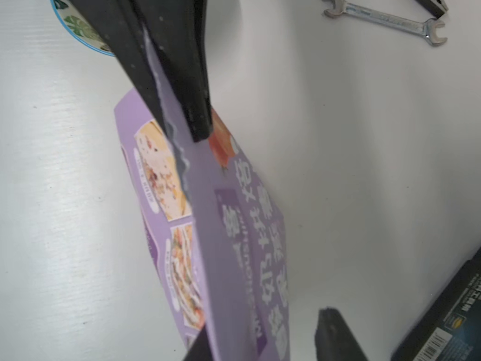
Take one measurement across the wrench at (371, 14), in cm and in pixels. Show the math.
Real size ≈ 12.6 cm
Edges: (332, 4), (436, 32)
Size in the image = sqrt((436 - 332)^2 + (32 - 4)^2) = 108 px
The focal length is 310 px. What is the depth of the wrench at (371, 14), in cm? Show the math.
Depth = focal length * real size / size in the image = 310 * 12.6 / 108 = 36.2 cm
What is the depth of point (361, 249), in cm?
31.2
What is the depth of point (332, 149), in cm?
32.3
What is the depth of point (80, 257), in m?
0.27
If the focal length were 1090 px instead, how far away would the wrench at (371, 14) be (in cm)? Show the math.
Depth = focal length * real size / size in the image = 1090 * 12.6 / 108 = 127.2 cm
